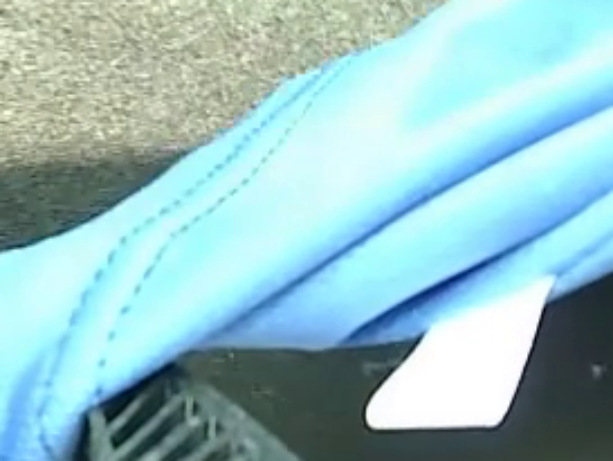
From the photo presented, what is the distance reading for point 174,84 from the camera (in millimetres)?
241

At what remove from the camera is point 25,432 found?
0.377 feet

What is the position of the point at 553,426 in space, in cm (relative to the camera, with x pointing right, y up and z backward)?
(5.9, -4.7, -26.9)

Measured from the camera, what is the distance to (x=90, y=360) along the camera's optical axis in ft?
0.378

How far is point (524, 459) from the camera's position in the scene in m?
0.270

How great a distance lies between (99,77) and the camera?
238 millimetres

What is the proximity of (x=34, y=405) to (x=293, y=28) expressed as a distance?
0.476 ft

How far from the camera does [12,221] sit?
24.4 centimetres

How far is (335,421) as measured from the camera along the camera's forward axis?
26.4 centimetres

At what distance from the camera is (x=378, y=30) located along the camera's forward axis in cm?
24.2

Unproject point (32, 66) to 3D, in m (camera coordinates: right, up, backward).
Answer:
(-0.065, 0.039, -0.236)

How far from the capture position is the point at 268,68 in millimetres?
242

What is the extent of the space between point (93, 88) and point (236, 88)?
34mm

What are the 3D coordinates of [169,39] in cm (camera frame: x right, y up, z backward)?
(-3.2, 4.5, -23.8)
